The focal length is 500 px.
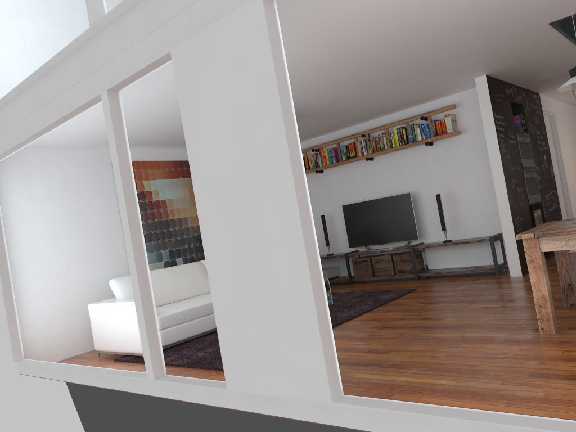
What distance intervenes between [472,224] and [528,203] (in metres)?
0.76

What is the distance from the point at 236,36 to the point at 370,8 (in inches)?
52.3

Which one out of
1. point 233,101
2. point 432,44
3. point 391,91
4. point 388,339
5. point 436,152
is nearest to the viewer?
point 233,101

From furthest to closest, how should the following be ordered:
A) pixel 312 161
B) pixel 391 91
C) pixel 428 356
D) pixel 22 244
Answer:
pixel 312 161 > pixel 391 91 > pixel 22 244 > pixel 428 356

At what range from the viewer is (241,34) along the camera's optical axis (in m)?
2.66

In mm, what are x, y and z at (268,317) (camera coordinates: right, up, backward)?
(-109, -556, -2731)

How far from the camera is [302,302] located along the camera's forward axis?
2.56m

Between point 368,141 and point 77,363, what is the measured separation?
5.03 meters

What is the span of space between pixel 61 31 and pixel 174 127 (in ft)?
6.44

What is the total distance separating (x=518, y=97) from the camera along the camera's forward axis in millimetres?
7075

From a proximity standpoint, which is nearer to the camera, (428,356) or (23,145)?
(428,356)

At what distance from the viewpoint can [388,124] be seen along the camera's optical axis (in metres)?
7.48

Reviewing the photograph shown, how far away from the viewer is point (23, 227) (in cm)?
566

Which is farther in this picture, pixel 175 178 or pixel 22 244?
pixel 175 178

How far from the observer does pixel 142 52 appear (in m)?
3.41

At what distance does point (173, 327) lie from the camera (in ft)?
17.3

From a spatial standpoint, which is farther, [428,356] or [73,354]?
[73,354]

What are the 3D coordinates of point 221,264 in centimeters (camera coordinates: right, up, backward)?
(-39, -28, -294)

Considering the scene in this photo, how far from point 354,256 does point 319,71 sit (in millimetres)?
4102

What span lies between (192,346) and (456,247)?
403 cm

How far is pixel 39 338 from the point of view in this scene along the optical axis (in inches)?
221

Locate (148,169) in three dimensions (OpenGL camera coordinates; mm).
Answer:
(-1959, 650, -6991)

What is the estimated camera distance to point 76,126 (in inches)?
208
